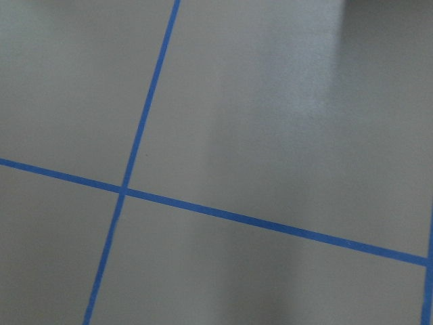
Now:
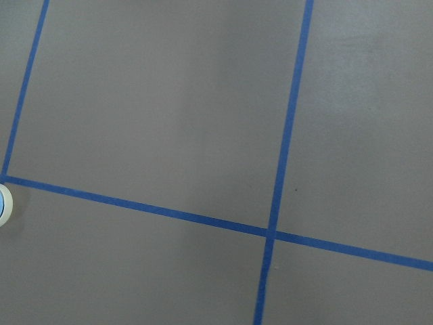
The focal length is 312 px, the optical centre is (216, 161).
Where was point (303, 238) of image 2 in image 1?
[129, 190]
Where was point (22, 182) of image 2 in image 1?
out of view
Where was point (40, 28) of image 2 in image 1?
out of view
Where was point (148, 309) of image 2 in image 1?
[1, 247]
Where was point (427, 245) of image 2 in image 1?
[221, 197]
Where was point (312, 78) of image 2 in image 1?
[152, 63]
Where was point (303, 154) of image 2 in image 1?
[137, 122]
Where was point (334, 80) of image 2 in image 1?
[168, 65]
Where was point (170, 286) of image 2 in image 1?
[21, 228]
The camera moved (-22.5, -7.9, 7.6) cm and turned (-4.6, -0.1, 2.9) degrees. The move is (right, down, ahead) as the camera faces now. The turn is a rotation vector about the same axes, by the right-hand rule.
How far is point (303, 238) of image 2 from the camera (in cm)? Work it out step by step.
Same point in image 1: (129, 190)
Lens distortion: small
Corrected for the turn = (129, 190) rotated by (4.6, 0.1, -2.9) degrees = (131, 169)
Shift in x = 131 − 303 = -172 px
Pixels from centre = 131 − 216 = -85 px
Depth = (focal length × move right − pixels from centre × move ahead) / shift = (312 × (-22.5) − (-85) × 7.6) / (-172) = (-7020 − (-646)) / (-172) = -6374 / (-172) = 37.1 cm
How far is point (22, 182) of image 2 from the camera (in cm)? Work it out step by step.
Same point in image 1: out of view, so can't triangulate
Depth by eye ≈ 44.1 cm
